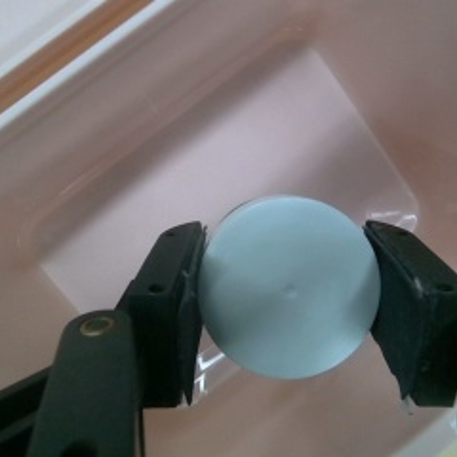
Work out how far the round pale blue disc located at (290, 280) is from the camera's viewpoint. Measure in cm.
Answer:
8.0cm.
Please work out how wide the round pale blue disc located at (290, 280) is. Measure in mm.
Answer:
37mm.
